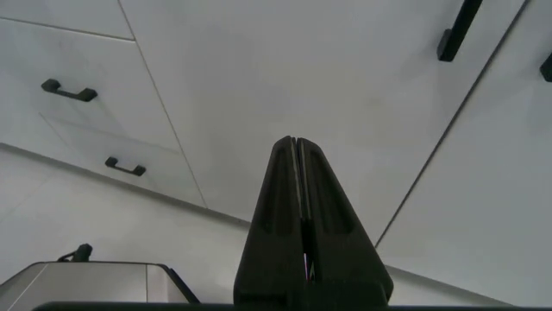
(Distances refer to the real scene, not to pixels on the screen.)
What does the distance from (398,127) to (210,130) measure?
10.97 inches

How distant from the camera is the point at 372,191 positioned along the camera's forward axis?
448mm

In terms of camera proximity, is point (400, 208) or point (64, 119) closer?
point (400, 208)

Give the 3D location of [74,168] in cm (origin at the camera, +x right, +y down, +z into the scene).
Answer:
(-64.1, 4.2, 88.9)

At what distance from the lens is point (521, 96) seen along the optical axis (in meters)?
0.272

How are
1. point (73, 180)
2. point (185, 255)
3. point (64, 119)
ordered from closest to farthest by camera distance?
point (64, 119) → point (185, 255) → point (73, 180)

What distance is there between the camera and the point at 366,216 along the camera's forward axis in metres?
0.506

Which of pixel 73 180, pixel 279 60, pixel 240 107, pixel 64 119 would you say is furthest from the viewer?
pixel 73 180

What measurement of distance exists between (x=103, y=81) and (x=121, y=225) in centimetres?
46.8

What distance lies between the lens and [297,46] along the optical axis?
30.0cm

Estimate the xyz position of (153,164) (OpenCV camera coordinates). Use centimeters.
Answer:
(-26.3, 1.9, 60.3)

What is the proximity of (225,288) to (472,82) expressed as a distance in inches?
24.52

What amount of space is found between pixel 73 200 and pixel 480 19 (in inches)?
39.09

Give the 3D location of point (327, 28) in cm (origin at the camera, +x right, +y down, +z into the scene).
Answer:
(5.1, -12.6, 27.8)

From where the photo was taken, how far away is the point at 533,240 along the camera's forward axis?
41.4 cm

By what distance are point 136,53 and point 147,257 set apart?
53.4 centimetres

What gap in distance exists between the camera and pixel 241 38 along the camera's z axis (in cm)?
31.3

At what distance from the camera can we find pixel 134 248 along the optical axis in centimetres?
72.3

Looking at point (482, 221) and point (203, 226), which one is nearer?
point (482, 221)

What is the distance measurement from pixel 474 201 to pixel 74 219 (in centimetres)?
93.5

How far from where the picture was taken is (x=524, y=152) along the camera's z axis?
1.033ft

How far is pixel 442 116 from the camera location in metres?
0.315

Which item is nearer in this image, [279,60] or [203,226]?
[279,60]
